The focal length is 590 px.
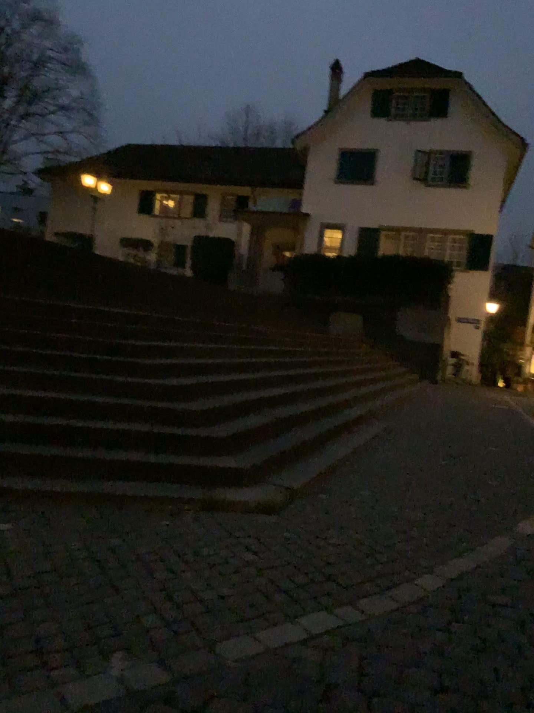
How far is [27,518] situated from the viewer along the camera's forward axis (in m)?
3.50

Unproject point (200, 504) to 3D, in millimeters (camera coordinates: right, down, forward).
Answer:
(-443, 1047, 4004)

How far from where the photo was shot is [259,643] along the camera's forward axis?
8.20 feet

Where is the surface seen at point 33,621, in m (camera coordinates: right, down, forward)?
(-0.96, 1.13, 2.45)

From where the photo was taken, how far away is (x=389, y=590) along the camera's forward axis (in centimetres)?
316

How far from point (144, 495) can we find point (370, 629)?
6.03 feet

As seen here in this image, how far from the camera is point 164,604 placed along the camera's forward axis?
2711 mm

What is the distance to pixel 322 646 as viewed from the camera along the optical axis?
253 cm

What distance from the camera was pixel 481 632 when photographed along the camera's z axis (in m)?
2.76

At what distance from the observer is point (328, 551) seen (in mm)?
3553

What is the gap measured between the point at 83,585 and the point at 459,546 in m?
2.40

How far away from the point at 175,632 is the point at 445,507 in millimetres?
2786

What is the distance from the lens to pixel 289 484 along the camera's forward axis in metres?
4.52

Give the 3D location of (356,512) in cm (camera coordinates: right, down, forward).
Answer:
(65, 118, 429)

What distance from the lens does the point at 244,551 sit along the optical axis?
3385 millimetres
